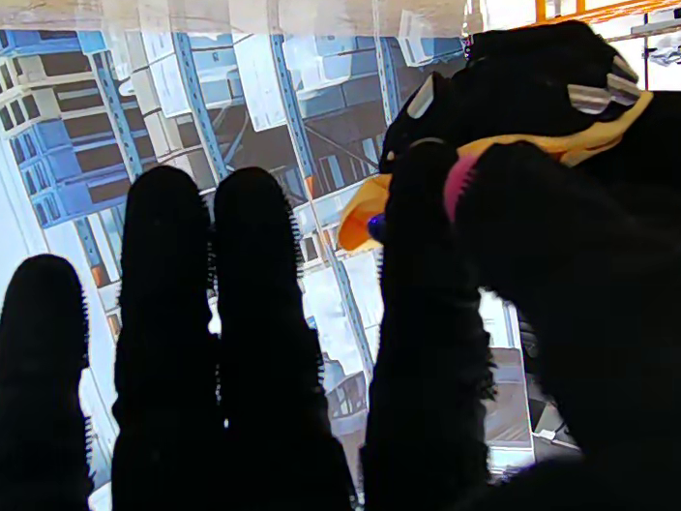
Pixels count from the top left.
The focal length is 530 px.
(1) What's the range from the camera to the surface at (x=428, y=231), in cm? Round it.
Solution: 11 cm.
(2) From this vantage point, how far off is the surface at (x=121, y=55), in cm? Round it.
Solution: 49 cm.
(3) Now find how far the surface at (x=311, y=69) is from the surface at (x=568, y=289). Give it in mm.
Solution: 689 mm.
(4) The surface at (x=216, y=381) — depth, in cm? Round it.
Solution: 10 cm.
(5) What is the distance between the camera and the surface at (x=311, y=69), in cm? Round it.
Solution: 71 cm.
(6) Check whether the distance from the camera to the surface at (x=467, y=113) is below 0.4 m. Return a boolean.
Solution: True
